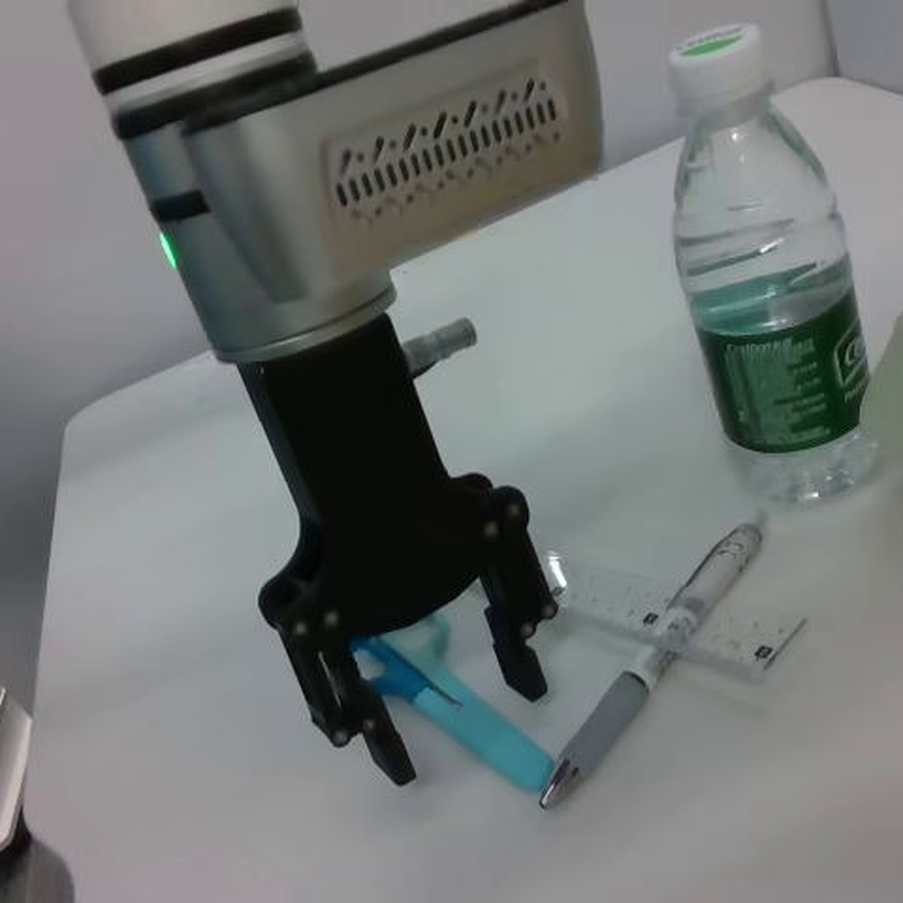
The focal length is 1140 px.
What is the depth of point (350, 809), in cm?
39.8
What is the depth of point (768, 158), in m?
0.388
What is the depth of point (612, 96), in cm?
82.1
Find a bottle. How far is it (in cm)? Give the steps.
Location: (764, 283)
Edge pixels: (679, 280), (847, 250)
Size in the image = √((847 − 679)² + (280 − 250)²) = 171 px
Actual size ≈ 5.9 cm
Depth = focal length × actual size ÷ size in the image = 1140 × 5.9 ÷ 171 = 39.3 cm
